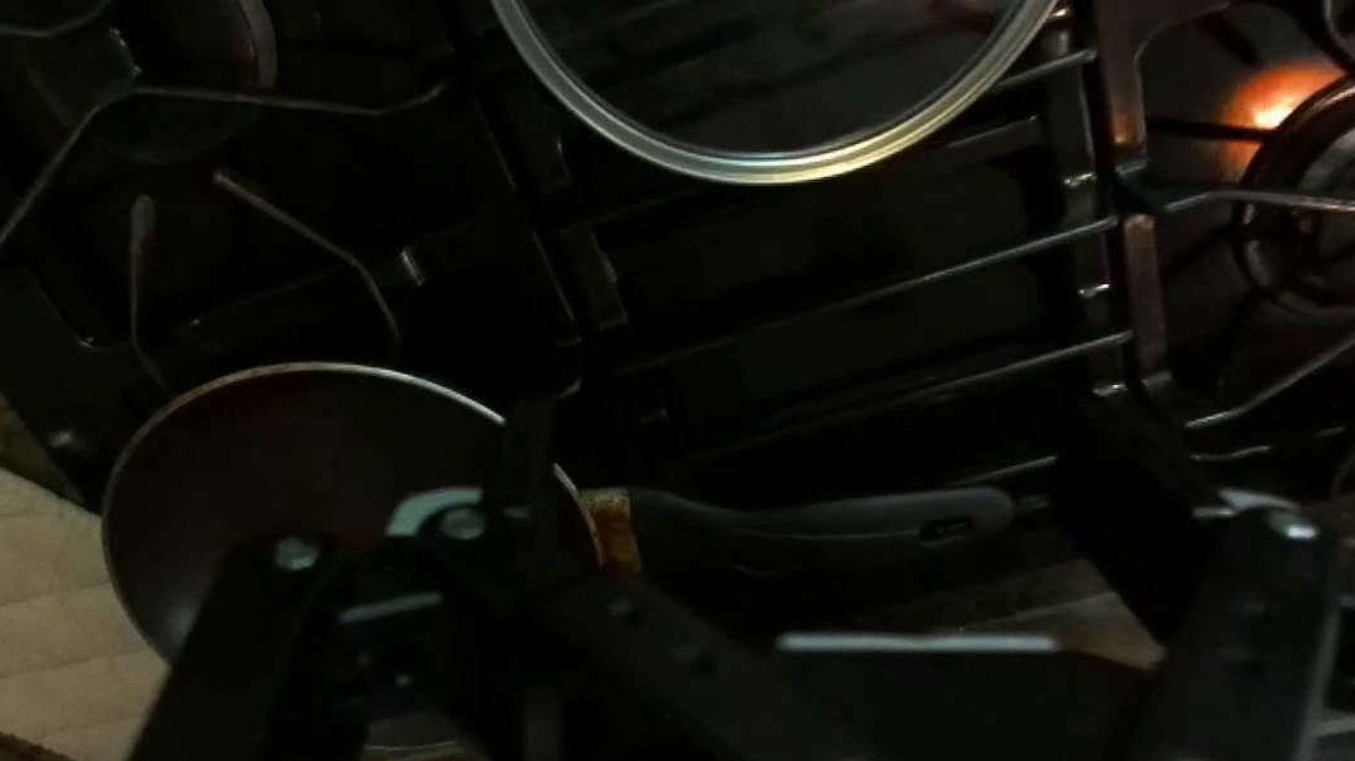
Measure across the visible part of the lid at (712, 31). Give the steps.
Actual size ≈ 17.1 cm
Opposite edges: (507, 31), (1038, 31)
Size in the image = 1038 - 507 = 531 px
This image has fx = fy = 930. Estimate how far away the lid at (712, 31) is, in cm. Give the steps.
Depth = focal length · actual size / size in the image = 930 · 17.1 / 531 = 29.9 cm
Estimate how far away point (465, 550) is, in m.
0.111
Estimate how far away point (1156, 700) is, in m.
0.078
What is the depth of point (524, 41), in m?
0.306
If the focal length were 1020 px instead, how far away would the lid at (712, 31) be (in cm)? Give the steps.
Depth = focal length · actual size / size in the image = 1020 · 17.1 / 531 = 32.8 cm
